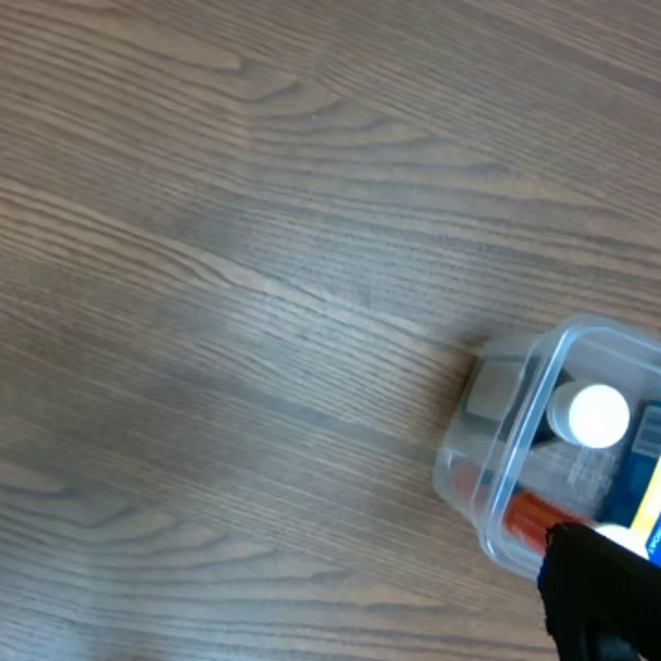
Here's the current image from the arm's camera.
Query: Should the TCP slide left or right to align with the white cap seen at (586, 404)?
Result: right
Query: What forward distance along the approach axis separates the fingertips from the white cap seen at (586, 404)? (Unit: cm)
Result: 15.9
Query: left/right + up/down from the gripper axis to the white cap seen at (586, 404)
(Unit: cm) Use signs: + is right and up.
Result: (15.2, -7.7)
